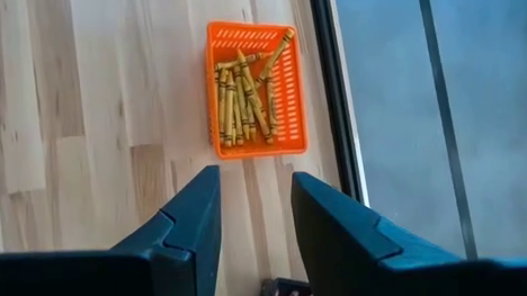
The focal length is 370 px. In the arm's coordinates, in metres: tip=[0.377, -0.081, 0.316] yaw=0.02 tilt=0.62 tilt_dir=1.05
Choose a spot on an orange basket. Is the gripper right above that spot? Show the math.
Orange basket: at (255, 38)
Spot straight below the gripper: (140, 182)
Gap right in the picture ~ 0.125 m
Gap up in the picture ~ 0.174 m
Picture right, in the arm's axes = (cos(yaw), sin(yaw)) = (cos(0.02), sin(0.02)) = (1.000, 0.020)
Picture up, in the arm's axes = (-sin(yaw), cos(yaw)) = (-0.020, 1.000)
Move = gap right * picture right + gap up * picture up = 0.125 * (1.000, 0.020) + 0.174 * (-0.020, 1.000) = (0.122, 0.176) m
Goal = tip + move = (0.377, -0.081) + (0.122, 0.176) = (0.499, 0.095) m
Length of the move = sqrt(0.122**2 + 0.176**2) = 0.214 m
Lined up (within 0.02 m)? 0.214 >= 0.02, so no
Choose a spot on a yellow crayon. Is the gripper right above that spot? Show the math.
Yellow crayon: at (283, 46)
Spot straight below the gripper: (140, 182)
Gap right in the picture ~ 0.156 m
Gap up in the picture ~ 0.163 m
Picture right, in the arm's axes = (cos(yaw), sin(yaw)) = (cos(0.02), sin(0.02)) = (1.000, 0.020)
Picture up, in the arm's axes = (-sin(yaw), cos(yaw)) = (-0.020, 1.000)
Move = gap right * picture right + gap up * picture up = 0.156 * (1.000, 0.020) + 0.163 * (-0.020, 1.000) = (0.153, 0.166) m
Goal = tip + move = (0.377, -0.081) + (0.153, 0.166) = (0.530, 0.085) m
Length of the move = sqrt(0.153**2 + 0.166**2) = 0.226 m
Lined up (within 0.02 m)? 0.226 >= 0.02, so no
